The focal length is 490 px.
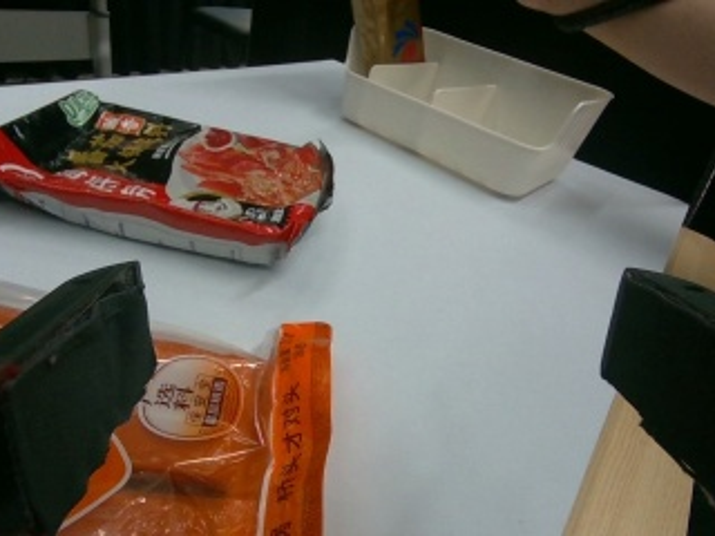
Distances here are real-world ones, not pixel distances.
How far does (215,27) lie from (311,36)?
510 millimetres

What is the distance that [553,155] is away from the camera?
0.424m

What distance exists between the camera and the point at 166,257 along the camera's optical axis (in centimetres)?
26.1

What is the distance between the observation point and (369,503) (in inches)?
6.92

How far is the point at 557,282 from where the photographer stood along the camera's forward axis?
1.116 feet

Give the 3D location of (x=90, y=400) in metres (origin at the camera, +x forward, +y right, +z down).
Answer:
(0.068, -0.038, 0.019)

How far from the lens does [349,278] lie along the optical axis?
0.286 m

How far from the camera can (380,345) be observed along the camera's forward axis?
0.809 ft

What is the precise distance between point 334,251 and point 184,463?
178mm

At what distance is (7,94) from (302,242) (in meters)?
0.294

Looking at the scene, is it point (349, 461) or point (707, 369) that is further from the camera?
point (349, 461)

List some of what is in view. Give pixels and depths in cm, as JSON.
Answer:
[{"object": "orange snack packet", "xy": [224, 429], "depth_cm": 16.2}]

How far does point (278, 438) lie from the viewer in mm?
170

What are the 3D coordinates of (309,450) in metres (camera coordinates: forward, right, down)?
(0.161, -0.016, 0.061)

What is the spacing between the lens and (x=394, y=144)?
487 millimetres

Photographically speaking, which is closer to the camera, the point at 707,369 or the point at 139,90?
the point at 707,369

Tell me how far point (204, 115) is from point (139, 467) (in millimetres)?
368

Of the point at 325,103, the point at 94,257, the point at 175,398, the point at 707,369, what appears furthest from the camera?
the point at 325,103
